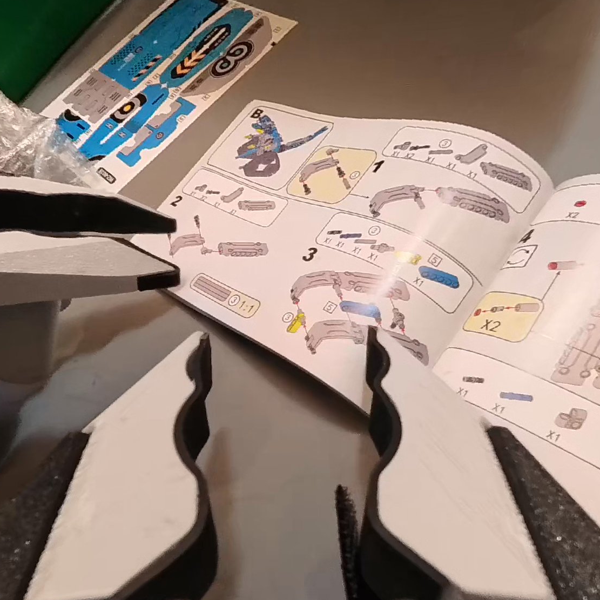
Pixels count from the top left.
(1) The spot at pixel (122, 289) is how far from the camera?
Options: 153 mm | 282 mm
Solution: 153 mm
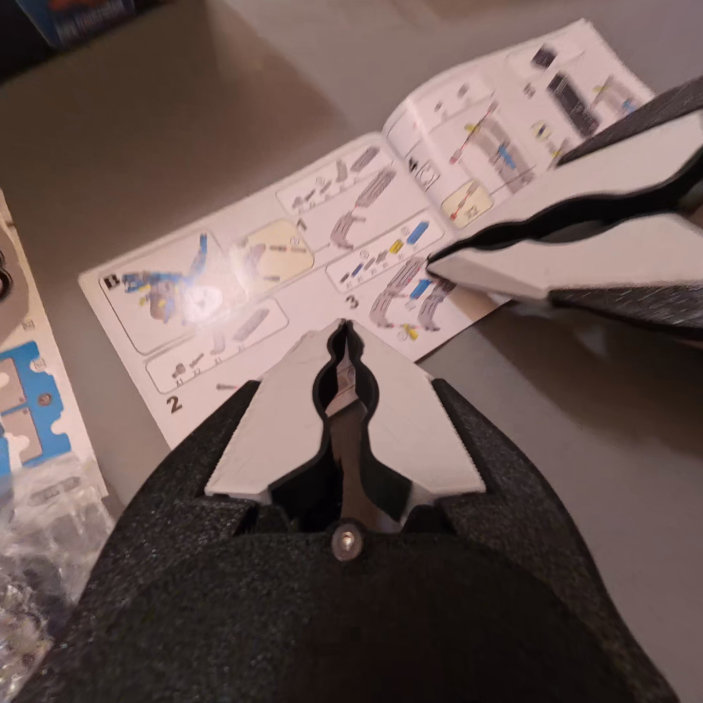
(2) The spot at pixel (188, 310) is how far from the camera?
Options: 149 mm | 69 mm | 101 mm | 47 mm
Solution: 149 mm
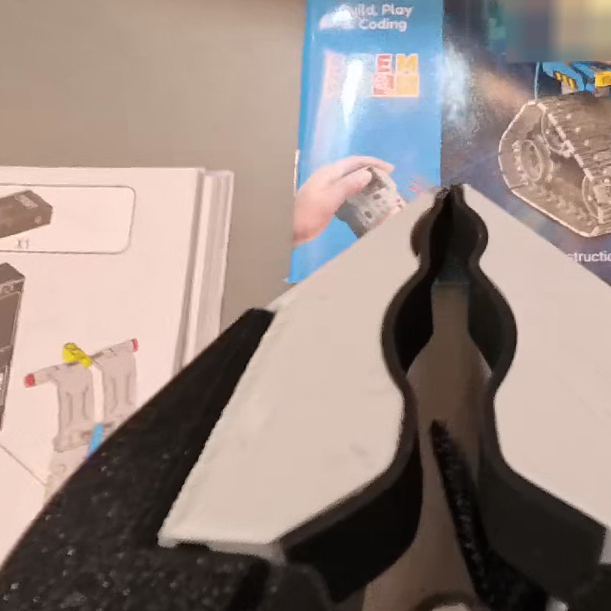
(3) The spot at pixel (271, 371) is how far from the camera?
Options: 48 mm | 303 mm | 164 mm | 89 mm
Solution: 89 mm
